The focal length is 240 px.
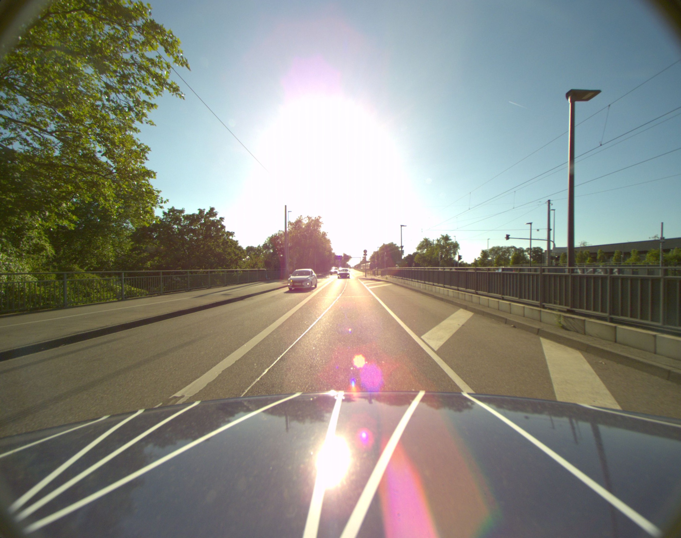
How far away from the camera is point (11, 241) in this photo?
921 centimetres

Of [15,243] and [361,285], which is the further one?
[361,285]

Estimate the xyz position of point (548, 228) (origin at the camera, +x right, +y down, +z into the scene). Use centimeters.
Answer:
(3207, -665, 3708)

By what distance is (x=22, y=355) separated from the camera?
470cm

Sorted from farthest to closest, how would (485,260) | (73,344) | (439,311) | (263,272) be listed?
(485,260) > (263,272) > (439,311) > (73,344)

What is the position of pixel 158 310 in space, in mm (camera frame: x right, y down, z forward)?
(-6973, 1480, 9069)

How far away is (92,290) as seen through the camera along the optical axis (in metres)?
11.1

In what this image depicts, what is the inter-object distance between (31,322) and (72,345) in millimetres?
3514

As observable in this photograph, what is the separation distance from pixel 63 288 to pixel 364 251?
1153 inches

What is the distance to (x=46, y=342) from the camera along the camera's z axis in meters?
5.39

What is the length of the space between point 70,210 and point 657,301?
54.7 ft

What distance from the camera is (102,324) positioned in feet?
22.7

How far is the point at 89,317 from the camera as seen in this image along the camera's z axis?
7852mm

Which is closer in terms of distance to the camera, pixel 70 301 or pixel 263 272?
pixel 70 301

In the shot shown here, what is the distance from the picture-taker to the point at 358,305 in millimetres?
10081

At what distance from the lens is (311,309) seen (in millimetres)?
9526

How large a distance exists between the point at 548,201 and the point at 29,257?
53.5 meters

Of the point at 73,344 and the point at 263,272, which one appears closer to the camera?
the point at 73,344

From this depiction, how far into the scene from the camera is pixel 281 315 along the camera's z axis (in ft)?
28.3

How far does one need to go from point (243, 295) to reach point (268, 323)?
726 centimetres

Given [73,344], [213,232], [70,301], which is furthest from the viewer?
[213,232]

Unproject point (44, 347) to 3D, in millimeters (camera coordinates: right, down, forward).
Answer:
(-6348, 1624, 5102)

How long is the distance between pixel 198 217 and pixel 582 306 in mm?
33174
